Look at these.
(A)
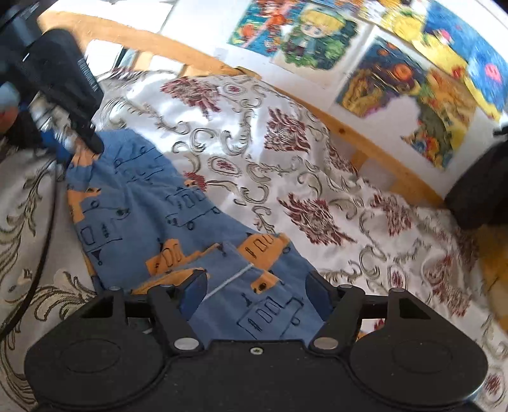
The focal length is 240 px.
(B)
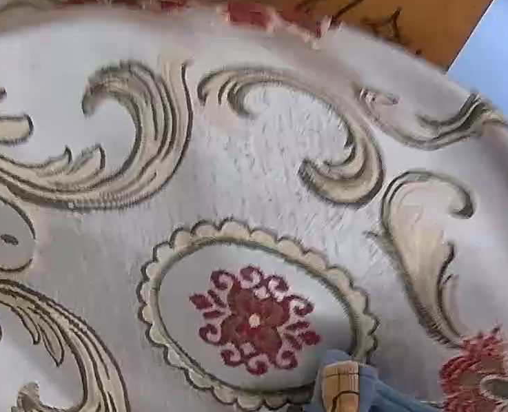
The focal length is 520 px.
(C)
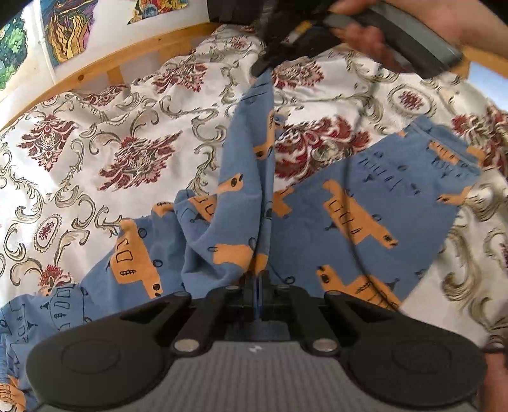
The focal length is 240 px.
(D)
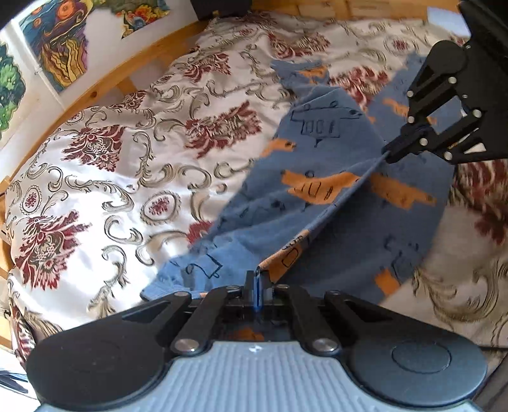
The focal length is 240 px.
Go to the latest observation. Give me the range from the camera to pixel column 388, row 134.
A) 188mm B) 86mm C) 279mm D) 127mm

C

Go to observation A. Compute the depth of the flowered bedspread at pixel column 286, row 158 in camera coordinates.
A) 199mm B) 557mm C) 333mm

B

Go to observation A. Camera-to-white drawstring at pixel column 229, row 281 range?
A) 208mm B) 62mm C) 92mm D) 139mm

A

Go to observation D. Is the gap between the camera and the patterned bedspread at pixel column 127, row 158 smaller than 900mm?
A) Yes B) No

A

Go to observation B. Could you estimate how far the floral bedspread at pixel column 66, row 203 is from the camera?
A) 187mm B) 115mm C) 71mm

A

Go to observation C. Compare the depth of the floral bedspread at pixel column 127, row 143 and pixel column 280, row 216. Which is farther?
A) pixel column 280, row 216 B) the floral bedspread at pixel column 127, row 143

B

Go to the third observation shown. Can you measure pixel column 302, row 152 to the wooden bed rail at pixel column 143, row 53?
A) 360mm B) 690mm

B

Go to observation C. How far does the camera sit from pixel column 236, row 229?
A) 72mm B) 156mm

B

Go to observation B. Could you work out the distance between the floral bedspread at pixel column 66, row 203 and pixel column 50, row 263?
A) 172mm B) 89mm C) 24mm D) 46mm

C

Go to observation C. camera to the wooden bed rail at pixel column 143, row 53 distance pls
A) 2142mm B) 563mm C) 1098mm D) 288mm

B

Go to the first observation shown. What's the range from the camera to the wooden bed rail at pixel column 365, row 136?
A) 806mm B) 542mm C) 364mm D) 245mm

A

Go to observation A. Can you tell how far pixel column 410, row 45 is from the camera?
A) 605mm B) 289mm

A

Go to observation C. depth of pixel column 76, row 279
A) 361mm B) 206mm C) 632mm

B

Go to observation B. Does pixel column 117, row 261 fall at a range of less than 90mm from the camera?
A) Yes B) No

B

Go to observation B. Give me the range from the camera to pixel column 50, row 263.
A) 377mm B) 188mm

B

